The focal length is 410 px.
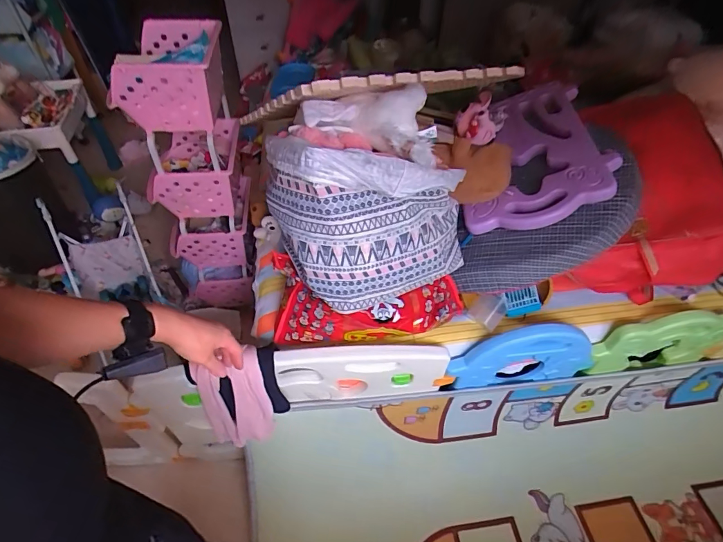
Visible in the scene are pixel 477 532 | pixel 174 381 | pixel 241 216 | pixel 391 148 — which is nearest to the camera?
pixel 391 148

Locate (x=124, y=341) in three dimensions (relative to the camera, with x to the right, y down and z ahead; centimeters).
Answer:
(-28.5, 8.5, 49.3)

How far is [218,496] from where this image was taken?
3.956 feet

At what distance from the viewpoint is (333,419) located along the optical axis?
1282 mm

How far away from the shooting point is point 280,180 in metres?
0.78

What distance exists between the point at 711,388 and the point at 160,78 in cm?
180.3

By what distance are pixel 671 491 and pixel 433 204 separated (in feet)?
3.96

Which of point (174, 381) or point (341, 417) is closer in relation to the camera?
point (174, 381)

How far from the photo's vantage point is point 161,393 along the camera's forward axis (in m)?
0.93

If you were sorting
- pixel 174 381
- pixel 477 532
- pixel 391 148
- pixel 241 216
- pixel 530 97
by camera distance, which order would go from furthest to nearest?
pixel 241 216, pixel 530 97, pixel 477 532, pixel 174 381, pixel 391 148

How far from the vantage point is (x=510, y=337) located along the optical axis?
0.95 metres

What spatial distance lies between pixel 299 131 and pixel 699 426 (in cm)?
151.5

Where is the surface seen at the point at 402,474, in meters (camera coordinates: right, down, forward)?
(0.124, 0.616, 1.240)

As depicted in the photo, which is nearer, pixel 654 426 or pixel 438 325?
pixel 438 325

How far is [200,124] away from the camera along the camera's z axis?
104.5 centimetres

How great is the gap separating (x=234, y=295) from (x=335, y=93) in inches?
38.63

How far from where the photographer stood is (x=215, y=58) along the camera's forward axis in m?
1.17

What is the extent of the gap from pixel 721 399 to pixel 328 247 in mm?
1441

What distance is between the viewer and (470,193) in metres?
0.98

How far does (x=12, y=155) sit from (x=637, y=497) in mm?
2364

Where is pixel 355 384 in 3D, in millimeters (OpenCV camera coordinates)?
(-14, 279, 1013)

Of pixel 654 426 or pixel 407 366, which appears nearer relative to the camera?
pixel 407 366

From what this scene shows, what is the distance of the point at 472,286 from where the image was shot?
99.6cm
